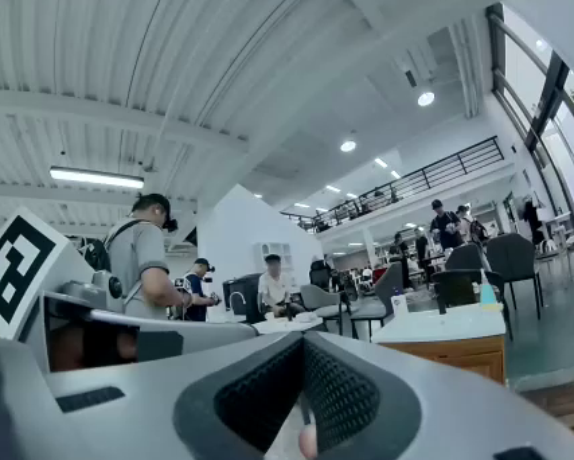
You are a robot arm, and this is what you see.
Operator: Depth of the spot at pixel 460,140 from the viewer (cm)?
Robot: I'd say 471.1 cm.
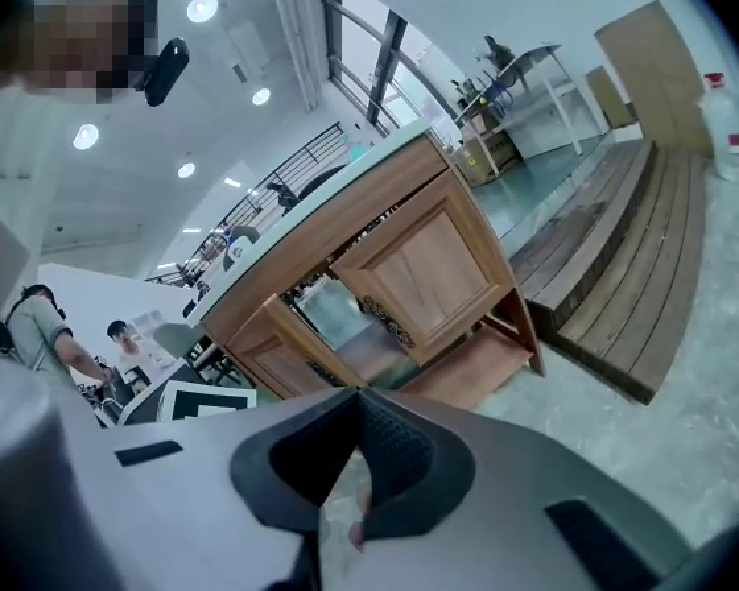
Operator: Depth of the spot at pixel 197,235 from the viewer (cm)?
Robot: I'd say 546.4 cm.
